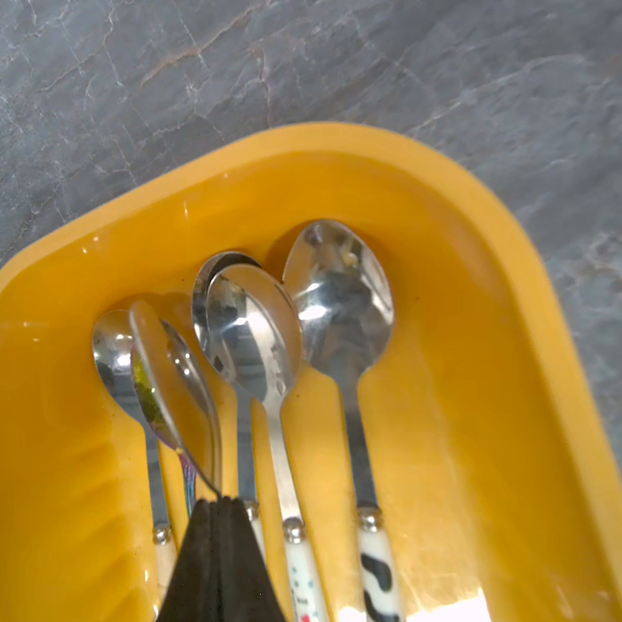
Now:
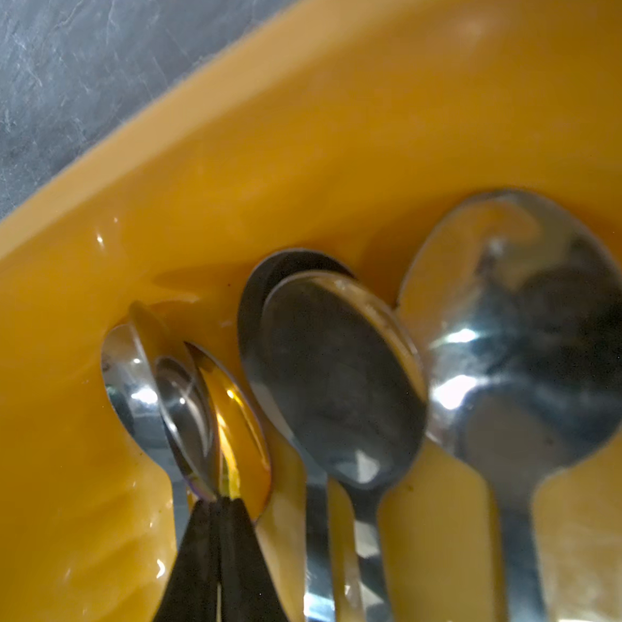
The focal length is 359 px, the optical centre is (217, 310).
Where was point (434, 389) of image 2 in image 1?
[305, 331]
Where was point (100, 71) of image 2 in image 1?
[78, 128]
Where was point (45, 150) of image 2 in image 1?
[24, 182]
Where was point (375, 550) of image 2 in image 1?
[280, 441]
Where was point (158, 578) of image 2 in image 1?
[128, 512]
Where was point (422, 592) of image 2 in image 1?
[308, 462]
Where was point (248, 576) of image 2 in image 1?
on the gripper
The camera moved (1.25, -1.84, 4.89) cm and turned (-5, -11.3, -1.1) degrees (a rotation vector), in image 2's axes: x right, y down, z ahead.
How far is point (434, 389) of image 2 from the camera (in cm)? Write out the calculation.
In image 1: (305, 331)
Lens distortion: small
Corrected for the turn = (305, 331) rotated by (5, 11.3, 1.1) degrees = (385, 302)
Disparity in y = 302 - 389 = -87 px
Pixels from centre = 302 - 310 = -8 px
Depth = (focal length * move down - pixels from centre * move ahead) / disparity = (359 * (-1.84) - (-8) * 4.89) / (-87) = (-660.56 - (-39.12)) / (-87) = -621.44 / (-87) = 7.1 cm
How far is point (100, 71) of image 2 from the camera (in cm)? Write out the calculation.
In image 1: (78, 128)
Lens distortion: small, but non-square pixels can throw off triangulation
Depth by eye ≈ 14.4 cm
